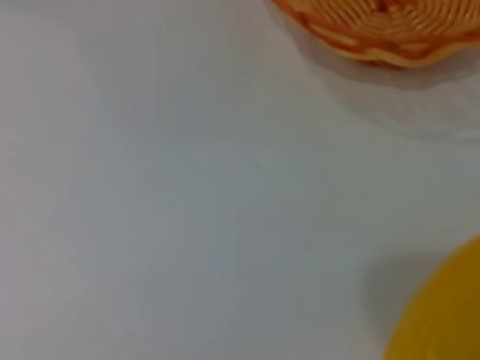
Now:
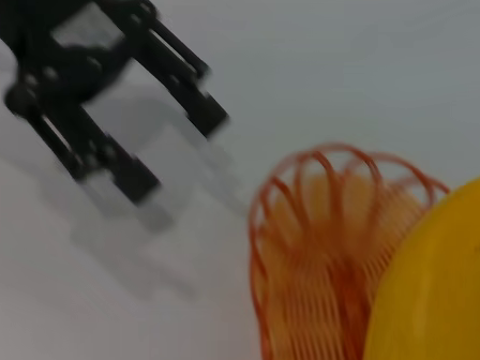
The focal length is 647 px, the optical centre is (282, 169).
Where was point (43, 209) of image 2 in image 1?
out of view
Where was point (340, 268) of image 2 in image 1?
out of view
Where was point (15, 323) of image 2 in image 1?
[4, 33]
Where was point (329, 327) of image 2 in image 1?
out of view
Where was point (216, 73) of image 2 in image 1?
out of view
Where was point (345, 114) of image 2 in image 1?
out of view
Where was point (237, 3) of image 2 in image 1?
out of view
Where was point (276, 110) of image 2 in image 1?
out of view
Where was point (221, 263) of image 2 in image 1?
out of view
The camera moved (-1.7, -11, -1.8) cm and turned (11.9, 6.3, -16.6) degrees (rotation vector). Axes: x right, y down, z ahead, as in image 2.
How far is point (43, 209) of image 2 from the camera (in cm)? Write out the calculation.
In image 1: out of view, so can't triangulate
Depth by eye ~ 34.7 cm
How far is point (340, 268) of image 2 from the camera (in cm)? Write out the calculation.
In image 1: out of view, so can't triangulate
Depth by eye ~ 35.2 cm
